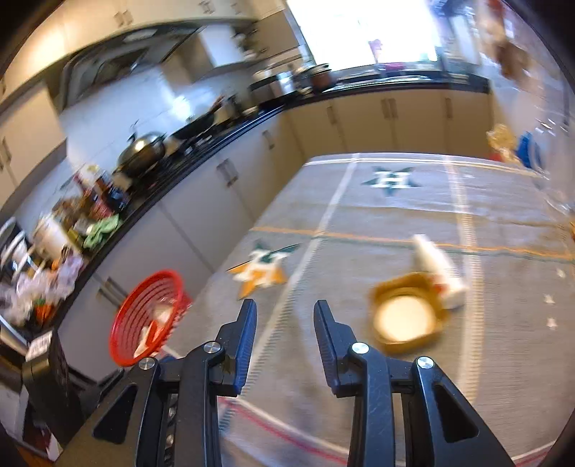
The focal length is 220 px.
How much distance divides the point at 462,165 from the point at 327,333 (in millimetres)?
445

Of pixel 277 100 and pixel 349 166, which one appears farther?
pixel 277 100

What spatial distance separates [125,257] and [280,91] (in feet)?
4.684

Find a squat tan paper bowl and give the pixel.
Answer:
(405,320)

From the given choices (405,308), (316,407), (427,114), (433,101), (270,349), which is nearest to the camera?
(316,407)

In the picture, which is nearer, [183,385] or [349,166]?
[183,385]

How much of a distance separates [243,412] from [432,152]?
155.6 cm

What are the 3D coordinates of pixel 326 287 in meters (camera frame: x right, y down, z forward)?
(0.049, 0.045, 0.244)

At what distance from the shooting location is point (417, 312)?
17.7 centimetres

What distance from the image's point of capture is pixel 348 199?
0.351 metres

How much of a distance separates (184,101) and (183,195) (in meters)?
0.996

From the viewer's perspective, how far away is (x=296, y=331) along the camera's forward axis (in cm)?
21.7

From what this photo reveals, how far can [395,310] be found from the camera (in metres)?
0.187

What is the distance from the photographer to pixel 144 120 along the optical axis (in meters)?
1.048

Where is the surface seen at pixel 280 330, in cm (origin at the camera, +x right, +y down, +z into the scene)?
(-0.3, 8.8, 22.4)

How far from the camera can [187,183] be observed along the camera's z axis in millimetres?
874

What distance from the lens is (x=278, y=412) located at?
0.521ft

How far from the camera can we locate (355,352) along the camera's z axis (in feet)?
0.239
